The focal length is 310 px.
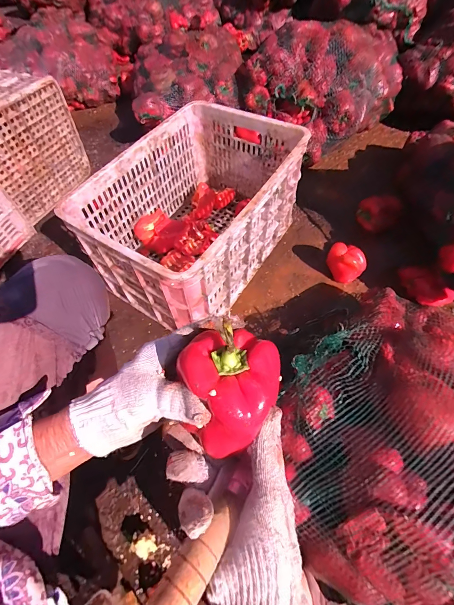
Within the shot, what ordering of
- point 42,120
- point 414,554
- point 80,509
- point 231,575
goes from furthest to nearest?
point 42,120
point 80,509
point 414,554
point 231,575

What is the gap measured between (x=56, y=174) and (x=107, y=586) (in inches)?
41.23

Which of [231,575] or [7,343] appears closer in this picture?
[231,575]

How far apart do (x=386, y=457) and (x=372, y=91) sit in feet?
3.464

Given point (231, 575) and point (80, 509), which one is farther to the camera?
point (80, 509)

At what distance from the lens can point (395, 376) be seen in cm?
51.8

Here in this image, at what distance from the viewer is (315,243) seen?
2.990ft

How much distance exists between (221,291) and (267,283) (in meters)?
0.203

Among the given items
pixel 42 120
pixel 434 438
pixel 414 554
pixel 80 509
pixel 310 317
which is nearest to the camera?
pixel 414 554

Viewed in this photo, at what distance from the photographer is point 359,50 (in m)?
0.927

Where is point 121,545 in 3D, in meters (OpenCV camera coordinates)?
(-0.188, 0.421, 0.579)

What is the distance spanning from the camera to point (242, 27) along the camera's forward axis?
151.5cm

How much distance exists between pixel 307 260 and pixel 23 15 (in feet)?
7.309

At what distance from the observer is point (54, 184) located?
965 mm

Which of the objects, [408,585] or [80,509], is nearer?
[408,585]

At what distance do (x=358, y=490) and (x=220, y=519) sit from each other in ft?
0.944

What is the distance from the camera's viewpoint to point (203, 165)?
37.47 inches

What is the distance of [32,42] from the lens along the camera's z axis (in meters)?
1.126

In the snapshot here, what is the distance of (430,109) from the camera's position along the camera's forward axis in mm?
1090

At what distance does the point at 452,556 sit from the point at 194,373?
15.20 inches

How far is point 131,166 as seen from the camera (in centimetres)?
70.9

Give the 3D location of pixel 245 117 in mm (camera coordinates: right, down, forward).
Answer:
(46, -472, 751)

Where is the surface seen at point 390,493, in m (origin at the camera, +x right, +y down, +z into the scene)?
(0.205, 0.238, 0.433)
